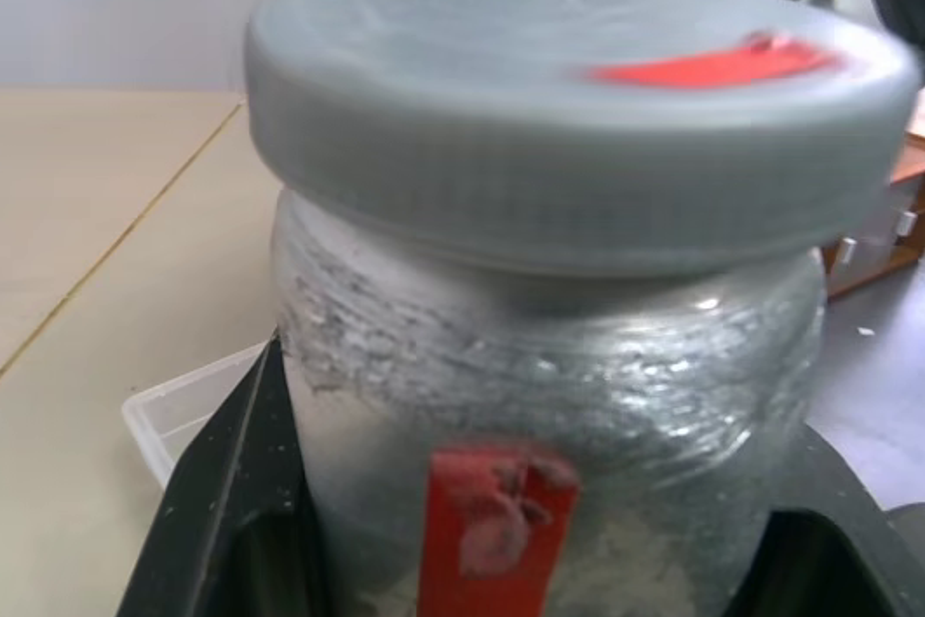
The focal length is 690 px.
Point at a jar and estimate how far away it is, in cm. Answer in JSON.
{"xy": [549, 229], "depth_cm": 5.3}
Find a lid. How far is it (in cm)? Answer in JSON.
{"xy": [526, 115], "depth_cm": 5.0}
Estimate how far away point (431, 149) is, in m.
0.053
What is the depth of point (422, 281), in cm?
5.6
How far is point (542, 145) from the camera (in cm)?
5.0
